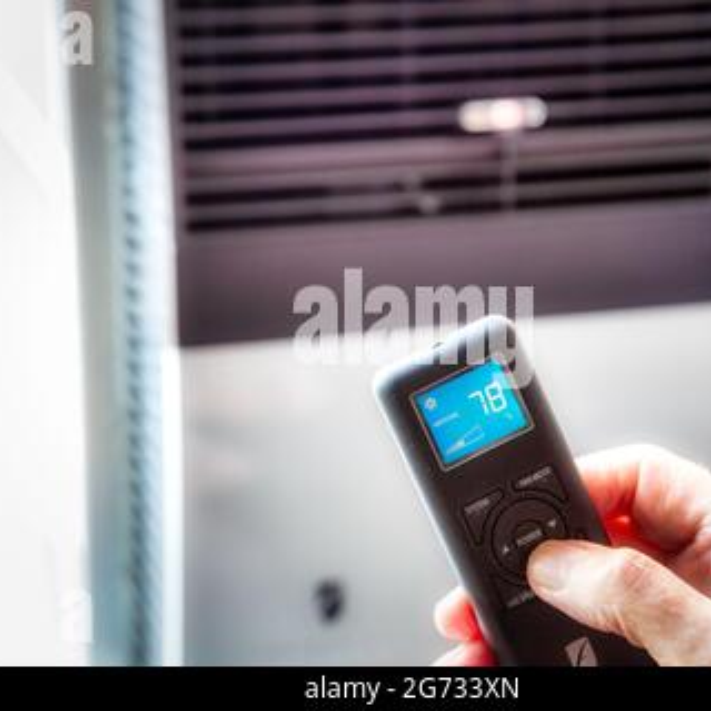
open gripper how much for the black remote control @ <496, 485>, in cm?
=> Roughly 4.5 cm
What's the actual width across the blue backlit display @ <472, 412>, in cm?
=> Roughly 2.8 cm
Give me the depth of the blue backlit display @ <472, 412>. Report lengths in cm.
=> Roughly 62.7 cm
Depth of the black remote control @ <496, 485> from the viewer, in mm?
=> Roughly 632 mm
